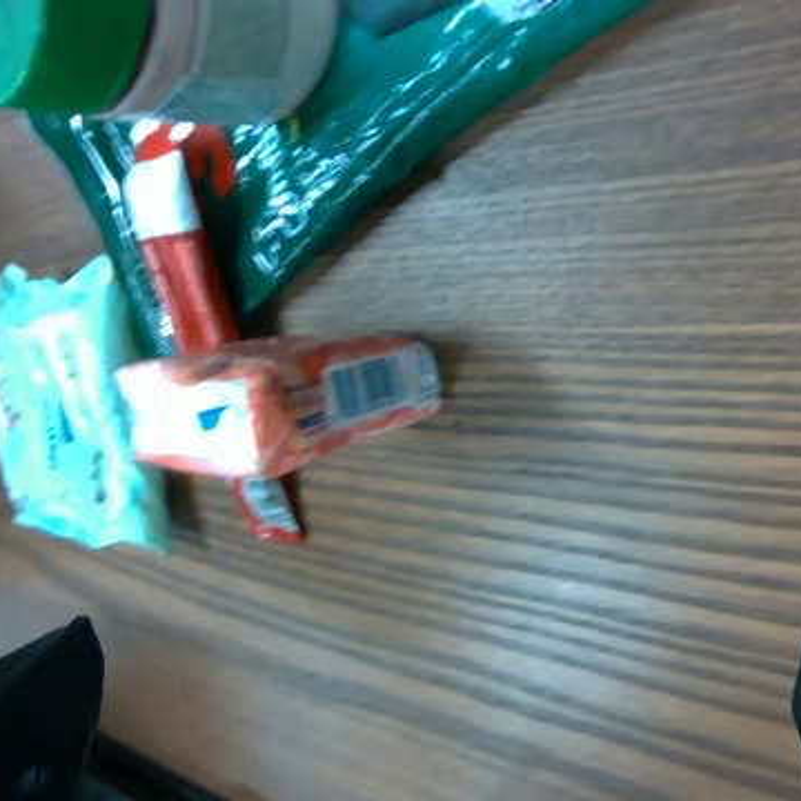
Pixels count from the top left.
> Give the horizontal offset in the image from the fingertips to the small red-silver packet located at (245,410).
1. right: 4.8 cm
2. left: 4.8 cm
2. left: 4.8 cm
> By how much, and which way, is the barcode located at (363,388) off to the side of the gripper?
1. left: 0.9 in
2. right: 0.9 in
1. left: 0.9 in
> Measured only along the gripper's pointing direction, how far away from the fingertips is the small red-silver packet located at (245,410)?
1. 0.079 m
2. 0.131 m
1. 0.079 m
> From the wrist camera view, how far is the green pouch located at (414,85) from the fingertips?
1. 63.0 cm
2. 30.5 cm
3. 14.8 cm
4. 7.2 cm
3. 14.8 cm
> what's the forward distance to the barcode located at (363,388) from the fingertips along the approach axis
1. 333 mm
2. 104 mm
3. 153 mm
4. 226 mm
2. 104 mm
